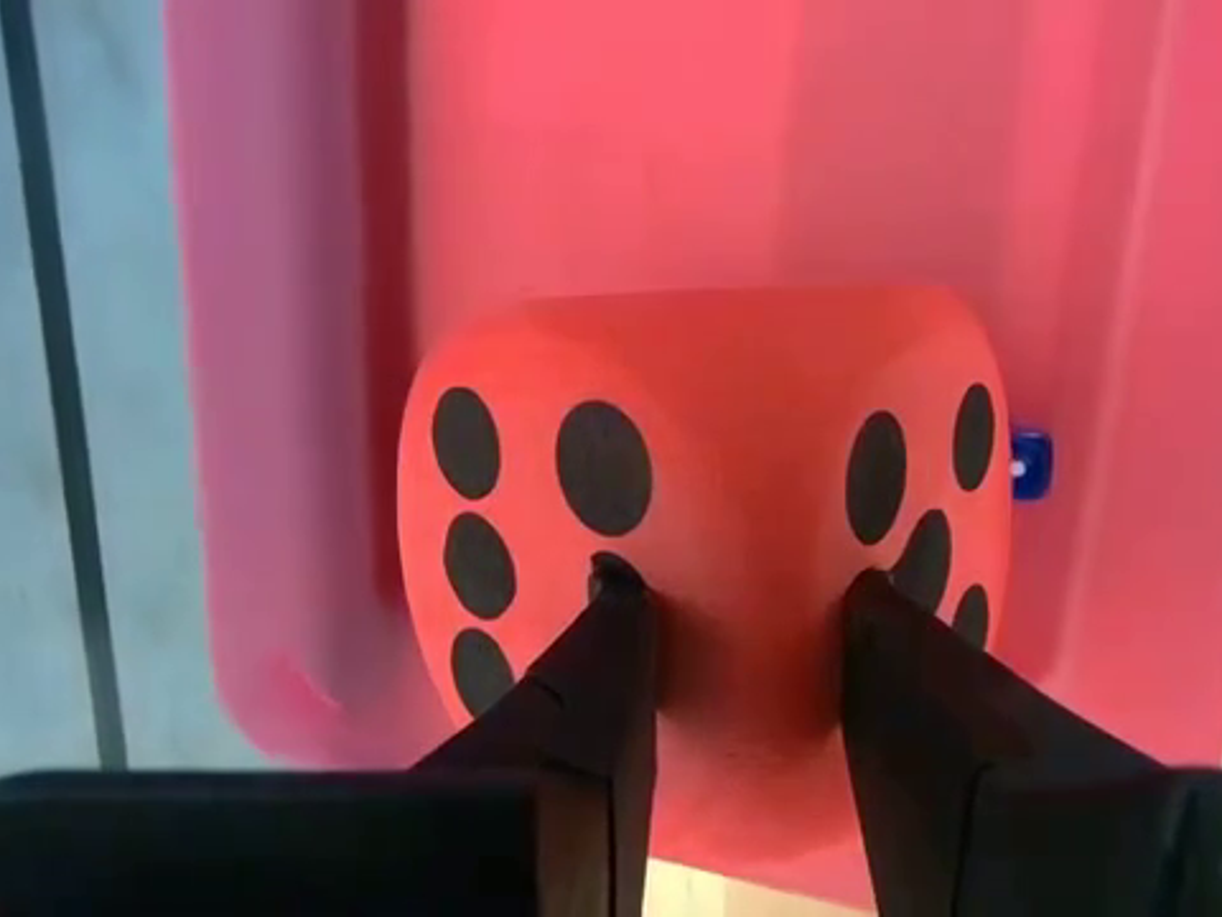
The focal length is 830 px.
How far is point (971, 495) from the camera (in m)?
0.133
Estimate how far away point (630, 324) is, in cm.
11.4
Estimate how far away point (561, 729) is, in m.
0.065
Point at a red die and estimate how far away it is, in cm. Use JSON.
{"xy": [747, 436], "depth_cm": 10.2}
